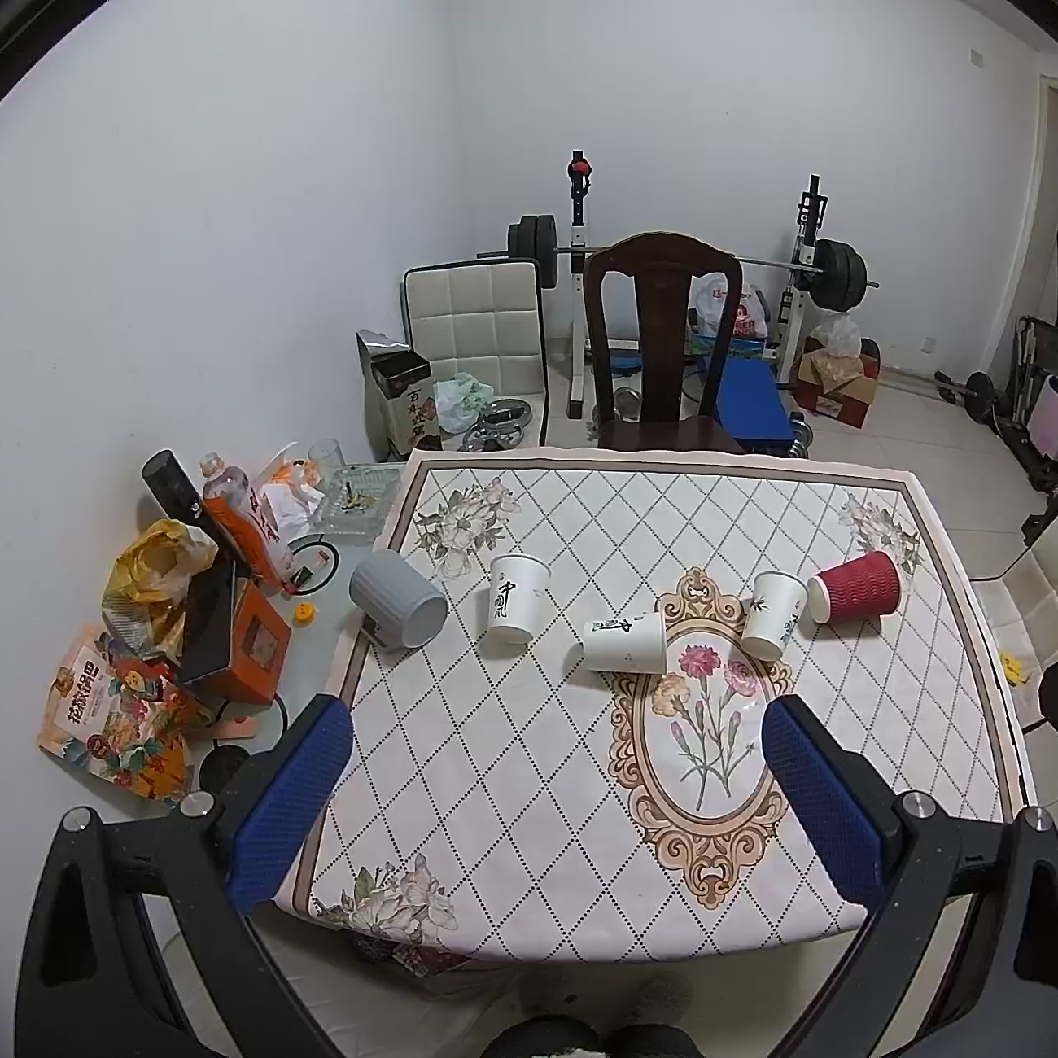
What is the depth value of the red ribbed cup near (856,588)?
(1) 54 cm
(2) 30 cm
=> 1
What is the depth value of the grey ribbed cup near (398,601)?
(1) 118 cm
(2) 55 cm
=> 2
What is the depth value of the dark wooden chair?
(1) 78 cm
(2) 202 cm
(3) 48 cm
(4) 125 cm
=> 4
What is the depth value of the table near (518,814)?
(1) 96 cm
(2) 46 cm
=> 2
What is the depth value of the white paper cup near (516,598)?
(1) 113 cm
(2) 57 cm
=> 2
What's the actual width across the grey ribbed cup near (398,601)?
(1) 27 cm
(2) 13 cm
(3) 57 cm
=> 2
